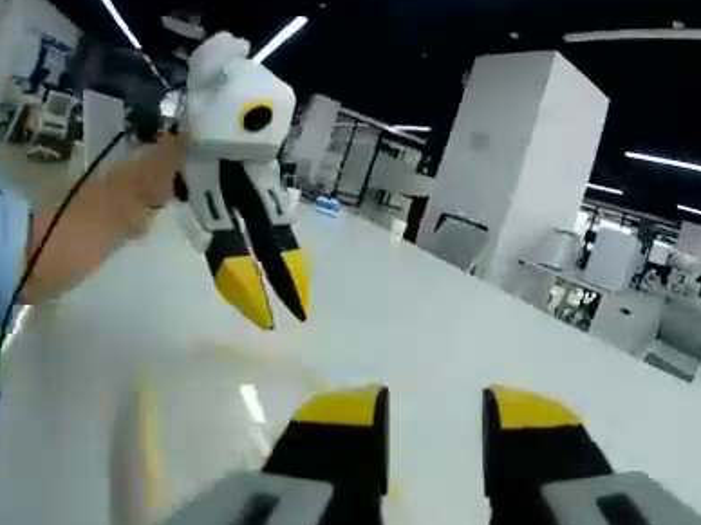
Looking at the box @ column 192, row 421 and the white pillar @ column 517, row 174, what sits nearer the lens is the box.
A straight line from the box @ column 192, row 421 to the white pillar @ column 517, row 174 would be 3.04 m long.
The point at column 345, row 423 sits 0.09 m from the camera.
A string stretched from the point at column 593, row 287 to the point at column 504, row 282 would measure 0.96 m.
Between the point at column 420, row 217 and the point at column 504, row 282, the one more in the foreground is the point at column 504, row 282.
